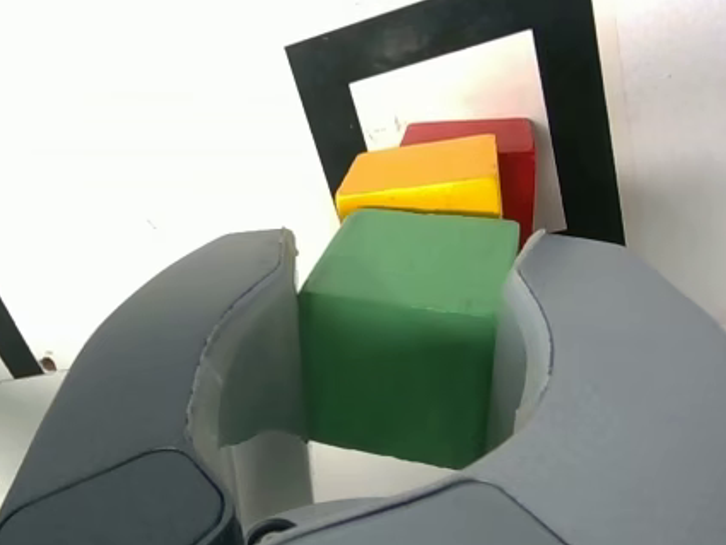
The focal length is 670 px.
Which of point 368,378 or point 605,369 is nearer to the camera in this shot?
point 605,369

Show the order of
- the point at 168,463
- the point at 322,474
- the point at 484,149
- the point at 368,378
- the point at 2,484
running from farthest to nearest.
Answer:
the point at 2,484
the point at 322,474
the point at 484,149
the point at 368,378
the point at 168,463

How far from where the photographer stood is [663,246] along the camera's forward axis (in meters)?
0.243

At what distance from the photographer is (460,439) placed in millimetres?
121

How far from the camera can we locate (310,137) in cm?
24.5

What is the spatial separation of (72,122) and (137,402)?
0.690 ft

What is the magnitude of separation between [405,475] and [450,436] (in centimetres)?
19.6

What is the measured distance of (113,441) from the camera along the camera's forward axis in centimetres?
7.4

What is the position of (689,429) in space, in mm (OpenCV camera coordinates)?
(33, 16, 69)

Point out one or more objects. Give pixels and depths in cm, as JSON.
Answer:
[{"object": "green cube", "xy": [412, 334], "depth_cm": 11.5}]

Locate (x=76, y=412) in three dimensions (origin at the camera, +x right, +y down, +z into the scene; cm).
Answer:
(-3.5, 1.7, 7.8)

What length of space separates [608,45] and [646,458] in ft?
0.601

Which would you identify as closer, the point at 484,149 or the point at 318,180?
the point at 484,149

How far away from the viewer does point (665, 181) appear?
0.234 m

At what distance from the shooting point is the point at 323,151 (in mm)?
246

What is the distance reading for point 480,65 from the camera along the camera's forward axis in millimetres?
226

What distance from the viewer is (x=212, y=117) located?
246mm
